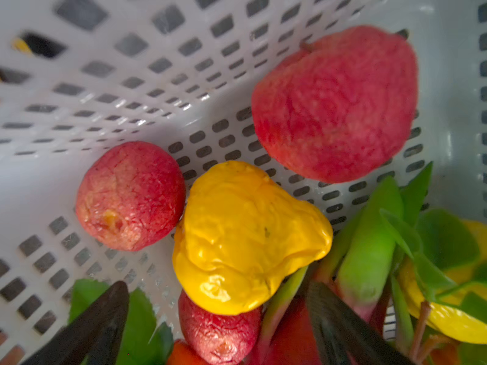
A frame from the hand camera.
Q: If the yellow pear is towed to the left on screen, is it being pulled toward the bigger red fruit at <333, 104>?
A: No
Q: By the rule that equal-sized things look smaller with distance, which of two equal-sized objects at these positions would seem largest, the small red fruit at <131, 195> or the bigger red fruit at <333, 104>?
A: The bigger red fruit
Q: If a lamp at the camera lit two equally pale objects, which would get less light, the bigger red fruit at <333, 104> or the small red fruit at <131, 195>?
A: The small red fruit
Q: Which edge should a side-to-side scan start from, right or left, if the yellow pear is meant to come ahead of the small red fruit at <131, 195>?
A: Right
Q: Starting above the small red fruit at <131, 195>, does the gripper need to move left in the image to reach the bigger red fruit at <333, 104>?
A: No
